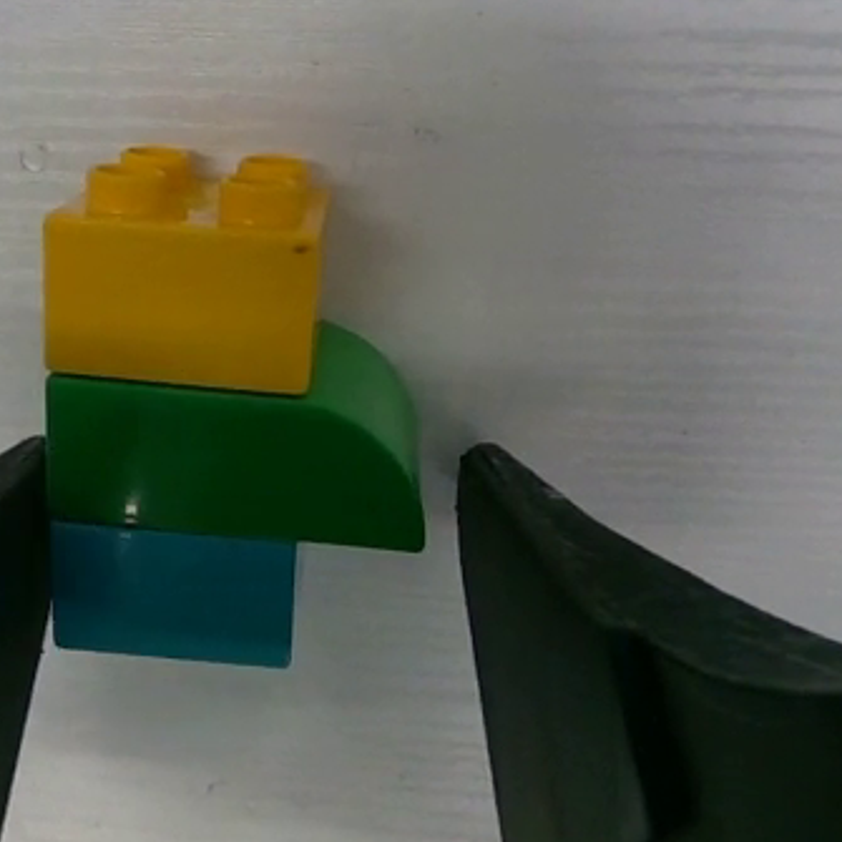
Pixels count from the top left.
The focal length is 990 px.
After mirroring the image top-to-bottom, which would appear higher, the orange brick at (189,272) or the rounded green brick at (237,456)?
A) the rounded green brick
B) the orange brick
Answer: A) the rounded green brick
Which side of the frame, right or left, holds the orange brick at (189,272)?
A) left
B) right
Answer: A) left
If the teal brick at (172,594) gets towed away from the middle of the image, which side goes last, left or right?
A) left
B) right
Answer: B) right
